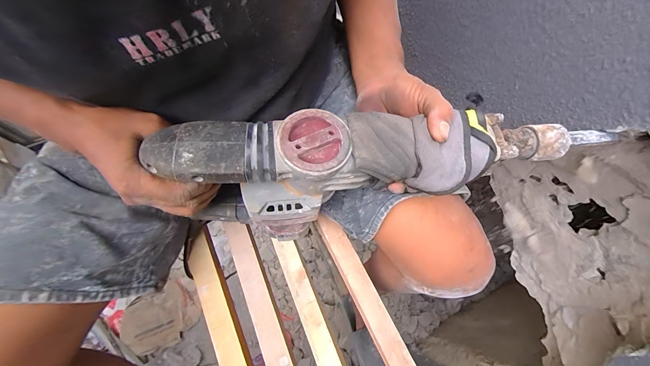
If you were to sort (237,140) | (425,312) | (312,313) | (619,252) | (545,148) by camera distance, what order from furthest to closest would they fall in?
(425,312) > (619,252) > (312,313) > (545,148) > (237,140)

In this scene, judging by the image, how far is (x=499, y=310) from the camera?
1.671m

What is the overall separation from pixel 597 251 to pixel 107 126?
2.621 ft

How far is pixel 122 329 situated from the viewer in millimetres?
1931

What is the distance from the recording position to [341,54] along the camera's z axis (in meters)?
0.415

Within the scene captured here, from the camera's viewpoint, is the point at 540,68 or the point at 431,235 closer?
the point at 431,235

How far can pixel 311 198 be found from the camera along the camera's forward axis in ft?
1.023

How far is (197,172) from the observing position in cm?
25.1

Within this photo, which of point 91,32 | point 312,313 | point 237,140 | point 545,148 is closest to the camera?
point 91,32

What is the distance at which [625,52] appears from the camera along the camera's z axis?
29.2 cm

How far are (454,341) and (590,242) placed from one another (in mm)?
1417

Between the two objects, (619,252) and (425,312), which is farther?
(425,312)

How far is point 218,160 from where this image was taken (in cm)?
25.5

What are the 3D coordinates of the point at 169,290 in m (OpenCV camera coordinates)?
(-1.104, 0.764, 2.042)

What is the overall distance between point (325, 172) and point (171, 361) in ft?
7.634

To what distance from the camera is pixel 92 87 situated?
23.3 centimetres

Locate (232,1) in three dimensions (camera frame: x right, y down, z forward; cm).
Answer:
(-6.7, -13.2, 20.9)

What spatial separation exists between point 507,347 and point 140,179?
1.857m

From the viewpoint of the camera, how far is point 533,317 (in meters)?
1.481

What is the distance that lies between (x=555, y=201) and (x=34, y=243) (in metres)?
0.818

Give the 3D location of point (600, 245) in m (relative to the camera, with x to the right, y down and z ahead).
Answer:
(0.519, 0.117, 0.541)

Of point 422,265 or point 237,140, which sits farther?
point 422,265

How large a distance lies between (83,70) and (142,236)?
20.7 cm
